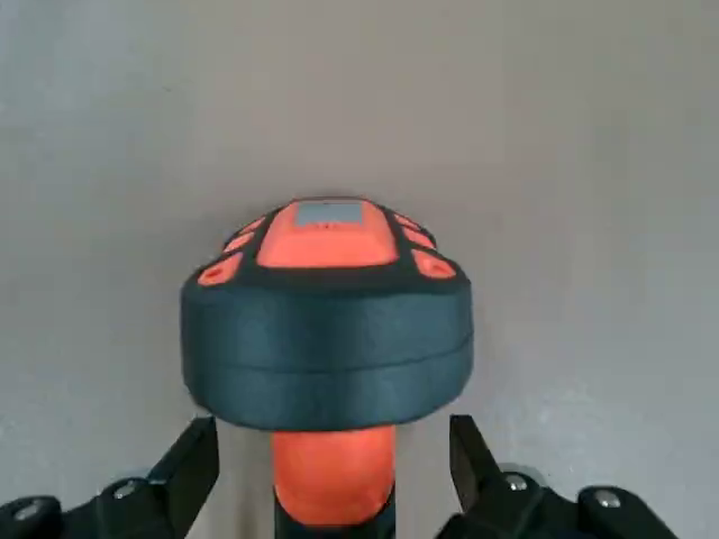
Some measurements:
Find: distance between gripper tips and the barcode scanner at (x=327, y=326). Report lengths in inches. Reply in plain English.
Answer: 3.3 inches from the fingertips.
